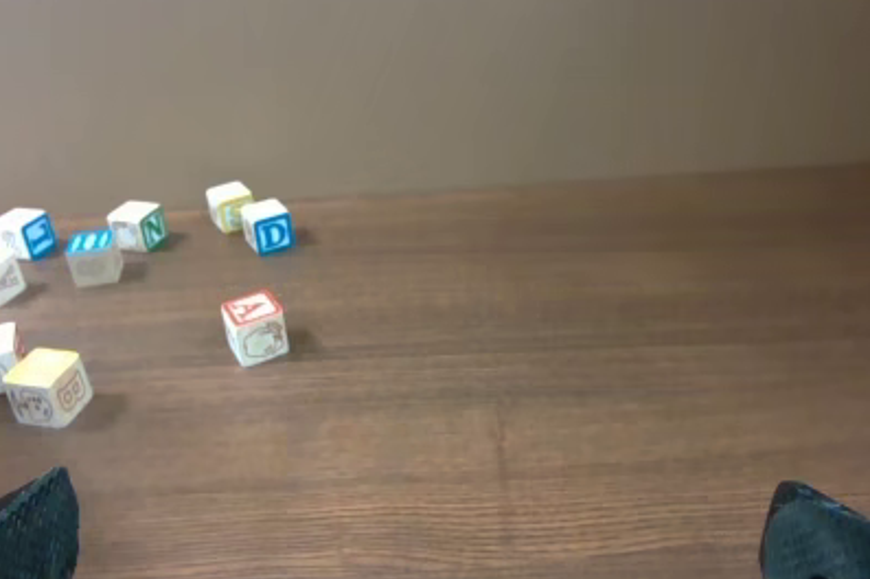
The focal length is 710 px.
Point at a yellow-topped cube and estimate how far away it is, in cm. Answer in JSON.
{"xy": [47, 384], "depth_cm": 37.2}
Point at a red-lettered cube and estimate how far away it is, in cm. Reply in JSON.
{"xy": [255, 325], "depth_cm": 41.9}
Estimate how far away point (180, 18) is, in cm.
55.6
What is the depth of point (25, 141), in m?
0.599
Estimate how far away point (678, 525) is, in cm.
31.1
